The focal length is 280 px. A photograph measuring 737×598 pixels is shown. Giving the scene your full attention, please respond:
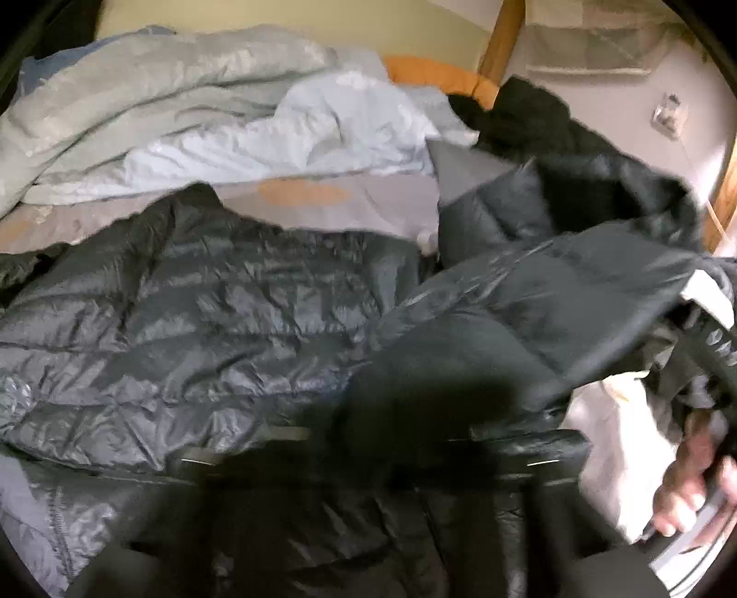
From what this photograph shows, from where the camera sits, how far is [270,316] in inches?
7.29

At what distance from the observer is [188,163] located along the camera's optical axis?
1.048ft

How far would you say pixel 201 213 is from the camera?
225 mm

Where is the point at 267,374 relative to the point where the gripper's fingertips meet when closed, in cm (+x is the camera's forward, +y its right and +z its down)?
(3.0, -5.9, 0.6)

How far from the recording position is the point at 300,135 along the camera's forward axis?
38.2cm

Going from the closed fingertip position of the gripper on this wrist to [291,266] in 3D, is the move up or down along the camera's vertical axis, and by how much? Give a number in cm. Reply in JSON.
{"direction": "up", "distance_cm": 6.6}

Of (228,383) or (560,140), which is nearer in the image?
(228,383)

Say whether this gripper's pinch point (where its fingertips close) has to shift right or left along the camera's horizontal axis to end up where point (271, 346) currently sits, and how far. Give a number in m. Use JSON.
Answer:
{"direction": "left", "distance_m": 0.062}

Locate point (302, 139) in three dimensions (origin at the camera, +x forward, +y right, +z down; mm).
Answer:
(385, -102, -266)

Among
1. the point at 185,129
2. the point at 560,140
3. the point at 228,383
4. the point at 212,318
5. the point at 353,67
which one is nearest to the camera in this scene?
the point at 228,383

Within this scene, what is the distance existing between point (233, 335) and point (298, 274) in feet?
0.220

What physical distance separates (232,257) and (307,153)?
27.9 centimetres

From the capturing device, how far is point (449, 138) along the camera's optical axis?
1.663ft

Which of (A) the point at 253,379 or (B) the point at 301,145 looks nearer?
(A) the point at 253,379

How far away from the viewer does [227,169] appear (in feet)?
1.121

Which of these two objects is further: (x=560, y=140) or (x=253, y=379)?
(x=560, y=140)

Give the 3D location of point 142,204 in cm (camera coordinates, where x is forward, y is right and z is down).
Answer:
(29.1, -32.0, -14.7)

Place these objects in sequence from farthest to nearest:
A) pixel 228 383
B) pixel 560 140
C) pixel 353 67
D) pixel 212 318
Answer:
pixel 353 67 > pixel 560 140 > pixel 212 318 > pixel 228 383

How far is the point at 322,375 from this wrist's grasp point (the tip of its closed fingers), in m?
0.049

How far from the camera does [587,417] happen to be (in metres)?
0.209

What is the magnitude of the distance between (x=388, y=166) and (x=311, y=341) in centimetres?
42.1

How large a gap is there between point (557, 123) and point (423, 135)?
1.068ft

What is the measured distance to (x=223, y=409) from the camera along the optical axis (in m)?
0.143

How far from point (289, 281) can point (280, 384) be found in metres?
0.077

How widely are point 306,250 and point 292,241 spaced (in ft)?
0.051

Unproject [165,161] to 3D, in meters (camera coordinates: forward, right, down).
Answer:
(0.309, -0.308, -0.223)

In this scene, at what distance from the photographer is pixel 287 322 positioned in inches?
7.36
